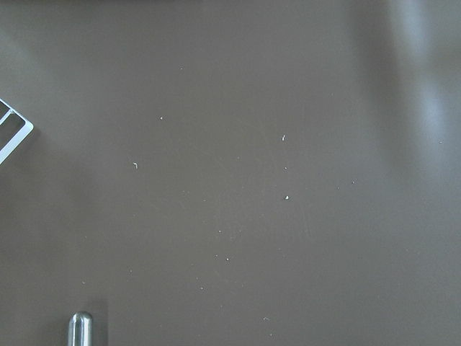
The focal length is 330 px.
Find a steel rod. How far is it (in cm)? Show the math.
Position in the image: (81, 328)
Endpoints: (67, 328), (91, 329)
Size in pixels = sqrt((91 - 67)^2 + (329 - 328)^2) = 24 px
True size: about 2.3 cm
Depth = focal length * true size / size in pixels = 330 * 2.3 / 24 = 31.6 cm
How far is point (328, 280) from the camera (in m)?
0.369
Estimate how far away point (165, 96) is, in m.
0.403
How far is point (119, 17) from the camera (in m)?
0.421
